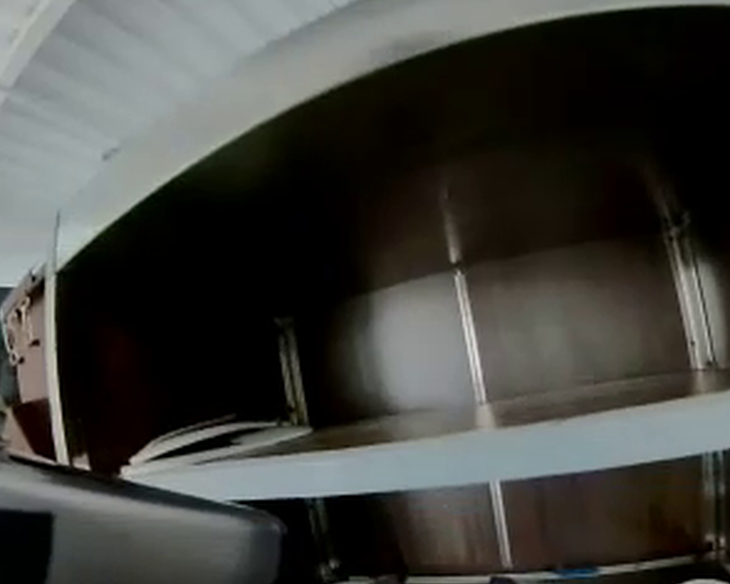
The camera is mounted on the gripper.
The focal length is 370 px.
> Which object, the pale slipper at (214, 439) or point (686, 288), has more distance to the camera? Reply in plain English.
When the pale slipper at (214, 439) and point (686, 288) are compared by camera distance, the farther is point (686, 288).
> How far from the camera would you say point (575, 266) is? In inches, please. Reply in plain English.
From where the picture was taken, point (575, 266) is about 21.5 inches away.
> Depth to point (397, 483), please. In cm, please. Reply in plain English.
The depth of point (397, 483) is 19.6 centimeters.
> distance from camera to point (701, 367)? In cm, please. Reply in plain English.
Point (701, 367) sits 41.5 centimeters from the camera.
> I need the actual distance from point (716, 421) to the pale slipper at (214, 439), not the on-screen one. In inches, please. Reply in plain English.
The segment joining point (716, 421) and the pale slipper at (214, 439) has a length of 17.5 inches.
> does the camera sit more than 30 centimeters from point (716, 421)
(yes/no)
no
